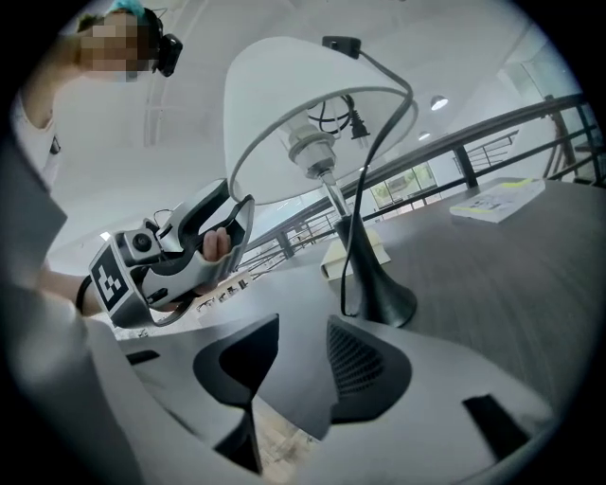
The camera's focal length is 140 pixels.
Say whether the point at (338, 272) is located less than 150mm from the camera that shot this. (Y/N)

N

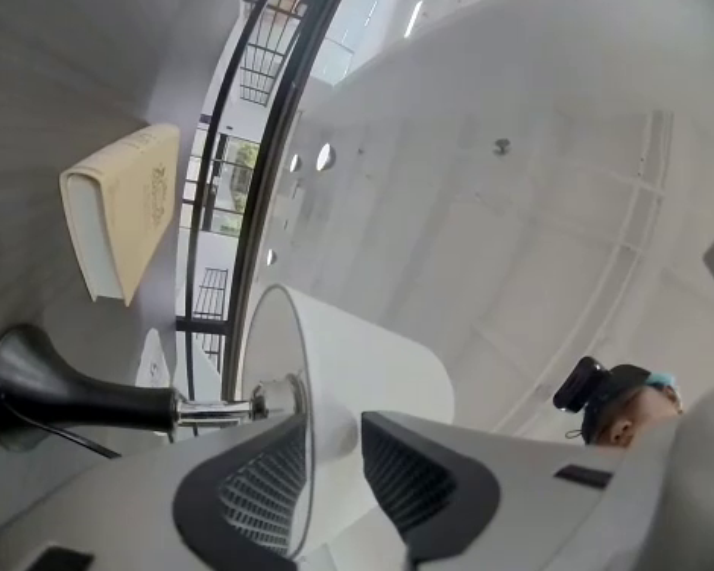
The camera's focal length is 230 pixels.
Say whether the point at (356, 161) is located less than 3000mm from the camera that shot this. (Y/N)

N

